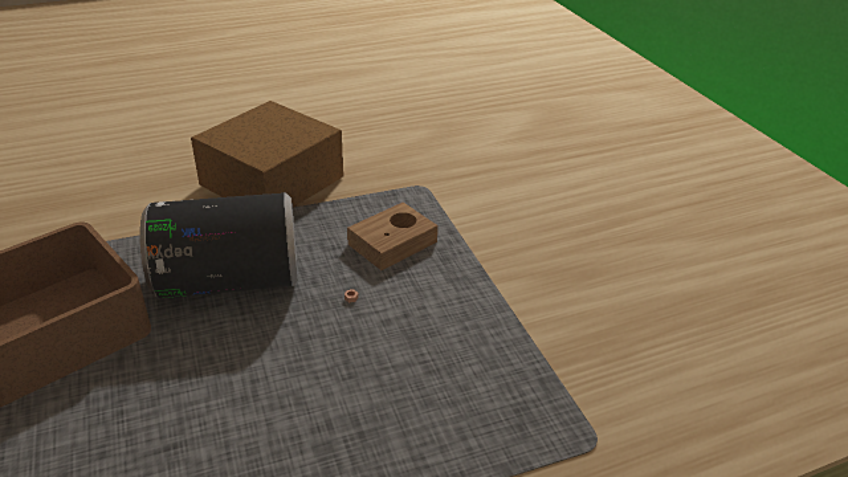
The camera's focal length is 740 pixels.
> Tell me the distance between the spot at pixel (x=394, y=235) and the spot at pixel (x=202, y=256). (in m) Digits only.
0.162
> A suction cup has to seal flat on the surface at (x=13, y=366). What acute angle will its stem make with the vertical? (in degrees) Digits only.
90
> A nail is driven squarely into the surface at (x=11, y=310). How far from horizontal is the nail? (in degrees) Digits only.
89
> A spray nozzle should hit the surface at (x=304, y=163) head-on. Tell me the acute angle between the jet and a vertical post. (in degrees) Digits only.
90
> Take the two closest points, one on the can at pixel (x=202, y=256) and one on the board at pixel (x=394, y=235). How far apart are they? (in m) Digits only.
0.045
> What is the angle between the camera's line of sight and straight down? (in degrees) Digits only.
53
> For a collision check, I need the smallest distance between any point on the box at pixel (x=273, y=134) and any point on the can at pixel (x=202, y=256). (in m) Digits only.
0.041
